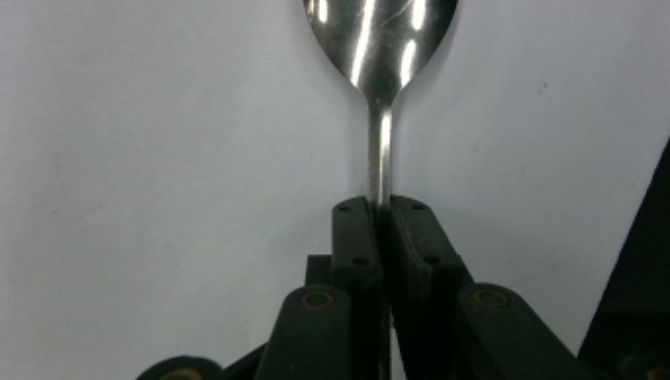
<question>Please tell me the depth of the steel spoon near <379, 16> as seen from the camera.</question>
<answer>87 mm</answer>
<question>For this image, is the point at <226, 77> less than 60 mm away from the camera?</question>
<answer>No</answer>
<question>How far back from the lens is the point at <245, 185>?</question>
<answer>110 mm</answer>
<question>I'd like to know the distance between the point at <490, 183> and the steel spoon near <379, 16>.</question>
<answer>50 mm</answer>
